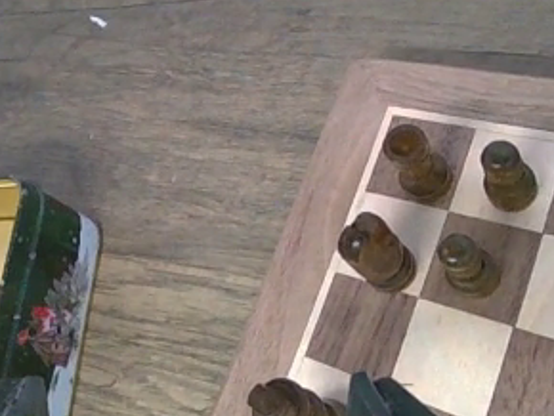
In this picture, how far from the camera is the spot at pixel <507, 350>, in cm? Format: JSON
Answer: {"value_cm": 23.5}
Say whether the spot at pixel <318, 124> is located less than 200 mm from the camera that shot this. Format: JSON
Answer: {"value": false}
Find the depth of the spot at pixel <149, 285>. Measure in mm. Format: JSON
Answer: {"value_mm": 323}
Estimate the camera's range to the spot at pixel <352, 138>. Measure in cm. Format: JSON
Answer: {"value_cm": 28.0}
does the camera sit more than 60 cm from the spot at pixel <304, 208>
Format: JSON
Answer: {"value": false}
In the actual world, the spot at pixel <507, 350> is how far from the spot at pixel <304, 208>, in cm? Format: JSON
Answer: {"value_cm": 8.4}
